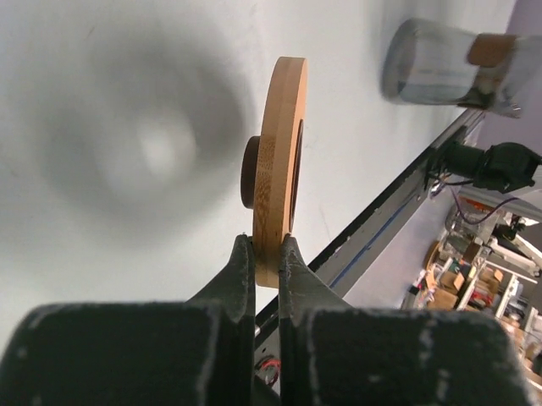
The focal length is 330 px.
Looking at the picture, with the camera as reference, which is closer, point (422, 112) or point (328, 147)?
point (328, 147)

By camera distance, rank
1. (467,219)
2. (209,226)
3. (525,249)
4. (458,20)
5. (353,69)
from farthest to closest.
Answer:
(525,249), (467,219), (458,20), (353,69), (209,226)

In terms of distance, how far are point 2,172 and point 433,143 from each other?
64.3 centimetres

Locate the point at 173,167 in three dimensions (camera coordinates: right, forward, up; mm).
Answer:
(-60, 196, 22)

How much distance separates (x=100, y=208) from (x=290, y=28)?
0.17 meters

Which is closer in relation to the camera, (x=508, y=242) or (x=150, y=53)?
(x=150, y=53)

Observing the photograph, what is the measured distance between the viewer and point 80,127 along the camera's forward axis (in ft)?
0.49

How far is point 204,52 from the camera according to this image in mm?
184

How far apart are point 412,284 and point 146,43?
0.99m

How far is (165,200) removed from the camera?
20.1 cm

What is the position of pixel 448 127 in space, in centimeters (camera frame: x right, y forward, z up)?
(35.4, 66.6, 15.9)

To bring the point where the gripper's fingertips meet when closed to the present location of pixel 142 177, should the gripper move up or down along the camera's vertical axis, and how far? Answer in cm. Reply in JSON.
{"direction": "up", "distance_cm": 3.3}

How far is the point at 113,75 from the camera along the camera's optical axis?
152mm

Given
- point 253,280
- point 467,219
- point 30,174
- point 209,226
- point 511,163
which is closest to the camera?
point 253,280

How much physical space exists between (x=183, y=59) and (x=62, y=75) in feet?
0.20

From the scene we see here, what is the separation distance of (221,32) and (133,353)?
0.632 ft

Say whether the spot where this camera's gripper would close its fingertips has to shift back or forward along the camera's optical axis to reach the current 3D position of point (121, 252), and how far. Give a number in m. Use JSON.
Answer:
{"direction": "forward", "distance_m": 0.041}

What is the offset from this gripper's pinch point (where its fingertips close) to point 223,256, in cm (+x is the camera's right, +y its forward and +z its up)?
(-3.8, 11.4, -2.3)

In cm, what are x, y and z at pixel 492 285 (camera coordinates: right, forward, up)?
(272.3, 408.3, -99.6)

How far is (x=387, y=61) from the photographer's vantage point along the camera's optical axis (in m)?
0.35

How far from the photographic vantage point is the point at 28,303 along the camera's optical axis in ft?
0.53

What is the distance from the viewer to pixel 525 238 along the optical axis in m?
1.39

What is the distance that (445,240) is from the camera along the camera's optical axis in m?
1.04

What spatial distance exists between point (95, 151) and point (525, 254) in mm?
1708

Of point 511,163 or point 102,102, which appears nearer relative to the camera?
point 102,102

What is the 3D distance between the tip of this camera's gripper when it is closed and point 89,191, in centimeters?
9.4

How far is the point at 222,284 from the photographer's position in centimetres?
9.1
